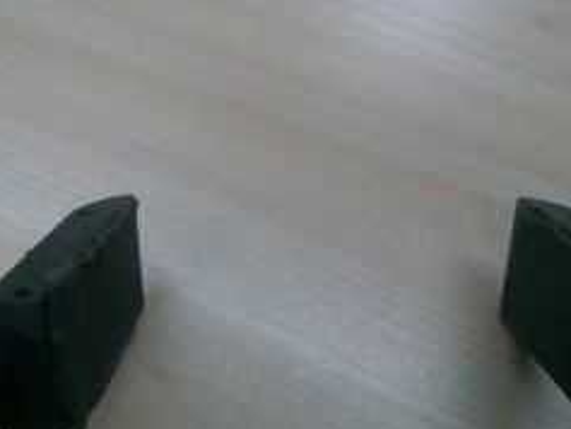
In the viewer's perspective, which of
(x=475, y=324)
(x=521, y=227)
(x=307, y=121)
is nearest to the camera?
(x=521, y=227)

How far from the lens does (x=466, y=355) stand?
0.341 ft

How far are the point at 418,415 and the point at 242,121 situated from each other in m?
0.074

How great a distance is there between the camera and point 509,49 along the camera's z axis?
14.1cm

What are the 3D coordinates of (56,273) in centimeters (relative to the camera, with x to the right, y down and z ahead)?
(-2.8, 0.7, 6.4)

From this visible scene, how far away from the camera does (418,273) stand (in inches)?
4.37

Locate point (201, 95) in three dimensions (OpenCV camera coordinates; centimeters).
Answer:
(-2.1, -3.0, 12.9)

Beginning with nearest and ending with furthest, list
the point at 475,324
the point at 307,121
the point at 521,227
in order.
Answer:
1. the point at 521,227
2. the point at 475,324
3. the point at 307,121

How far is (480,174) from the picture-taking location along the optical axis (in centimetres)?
12.3

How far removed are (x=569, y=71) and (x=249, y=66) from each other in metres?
0.085

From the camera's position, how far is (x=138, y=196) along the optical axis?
0.381 feet

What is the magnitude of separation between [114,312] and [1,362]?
0.019 meters

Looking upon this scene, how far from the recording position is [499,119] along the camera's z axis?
0.427 ft

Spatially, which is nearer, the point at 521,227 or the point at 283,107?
the point at 521,227

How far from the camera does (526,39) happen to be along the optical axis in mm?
143

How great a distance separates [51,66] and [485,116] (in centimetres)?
11.1

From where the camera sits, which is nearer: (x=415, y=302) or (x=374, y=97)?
(x=415, y=302)

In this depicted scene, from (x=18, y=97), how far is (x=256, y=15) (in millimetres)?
66

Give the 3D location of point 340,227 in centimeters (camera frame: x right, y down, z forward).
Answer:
(1.2, 0.3, 11.5)

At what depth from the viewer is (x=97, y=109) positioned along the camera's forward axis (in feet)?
0.413

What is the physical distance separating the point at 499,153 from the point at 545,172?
0.036ft

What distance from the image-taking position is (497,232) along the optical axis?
4.58 inches
